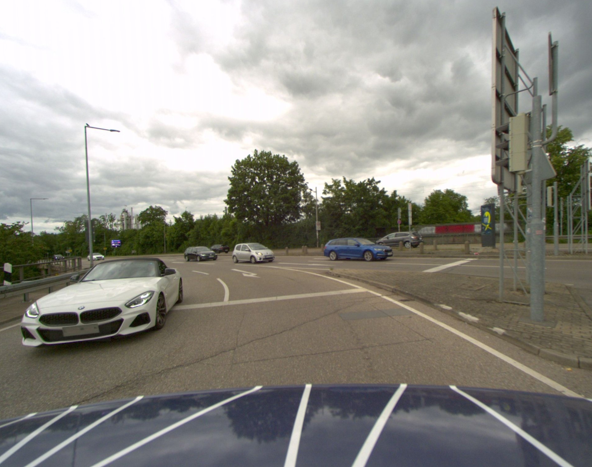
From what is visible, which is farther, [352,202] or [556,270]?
[352,202]

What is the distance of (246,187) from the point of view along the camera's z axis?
42.4 m

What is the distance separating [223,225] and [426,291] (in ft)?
174

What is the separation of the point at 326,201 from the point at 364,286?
30914 mm

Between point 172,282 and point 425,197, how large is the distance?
165 feet

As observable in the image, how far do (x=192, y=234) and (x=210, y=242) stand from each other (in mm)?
6406

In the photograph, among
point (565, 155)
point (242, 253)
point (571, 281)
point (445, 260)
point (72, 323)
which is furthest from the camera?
point (565, 155)

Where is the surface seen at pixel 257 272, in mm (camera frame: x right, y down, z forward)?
(-2026, 2089, 14890)

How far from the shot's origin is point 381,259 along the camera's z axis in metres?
16.7

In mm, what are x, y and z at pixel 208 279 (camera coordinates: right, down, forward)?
(-4072, 2178, 13251)

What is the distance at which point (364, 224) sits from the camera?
3615 cm

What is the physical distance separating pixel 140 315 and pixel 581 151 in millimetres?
31698

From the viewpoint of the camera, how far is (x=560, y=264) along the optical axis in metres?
10.5

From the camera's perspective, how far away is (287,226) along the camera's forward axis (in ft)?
144

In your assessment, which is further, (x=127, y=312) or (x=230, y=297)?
(x=230, y=297)

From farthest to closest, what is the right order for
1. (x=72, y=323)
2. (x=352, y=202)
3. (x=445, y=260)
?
(x=352, y=202) → (x=445, y=260) → (x=72, y=323)

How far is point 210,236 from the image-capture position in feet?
185

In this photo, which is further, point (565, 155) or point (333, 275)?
point (565, 155)

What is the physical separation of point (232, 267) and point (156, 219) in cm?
6321

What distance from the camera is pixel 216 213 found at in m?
64.0

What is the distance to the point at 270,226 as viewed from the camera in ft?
154

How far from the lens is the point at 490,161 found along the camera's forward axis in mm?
5093

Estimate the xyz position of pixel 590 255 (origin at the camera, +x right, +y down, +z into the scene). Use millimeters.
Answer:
(13141, 958, 11905)
